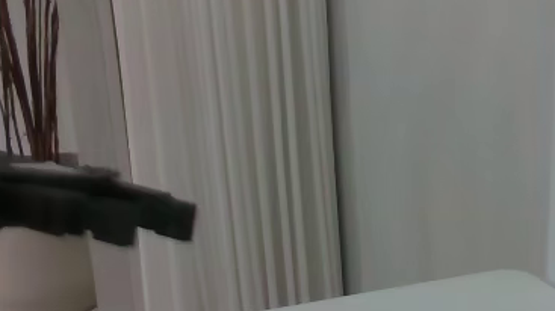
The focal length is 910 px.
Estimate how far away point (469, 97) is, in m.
1.305
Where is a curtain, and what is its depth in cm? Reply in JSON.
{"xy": [218, 61], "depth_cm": 170.6}
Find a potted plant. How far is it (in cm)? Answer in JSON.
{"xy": [21, 272], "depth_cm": 232.2}
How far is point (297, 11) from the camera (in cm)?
173.4
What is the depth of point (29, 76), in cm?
216.2
